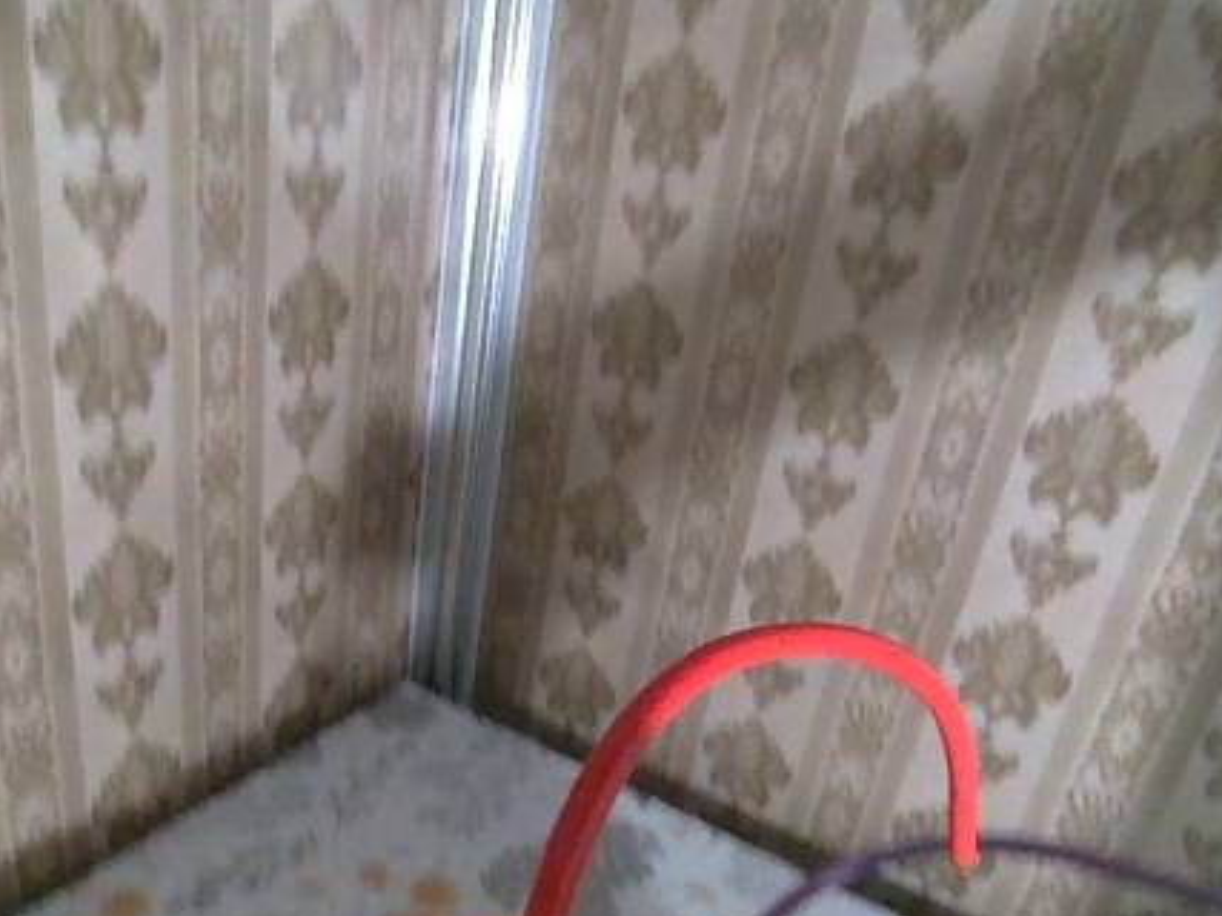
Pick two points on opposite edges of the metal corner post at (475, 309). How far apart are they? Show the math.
Physical size ≈ 5.5 cm
Edge pixels: (440, 306), (519, 315)
Apparent size = sqrt((519 - 440)^2 + (315 - 306)^2) = 80 px
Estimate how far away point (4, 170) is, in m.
0.48
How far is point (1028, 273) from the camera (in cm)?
58.7
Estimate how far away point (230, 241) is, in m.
0.59
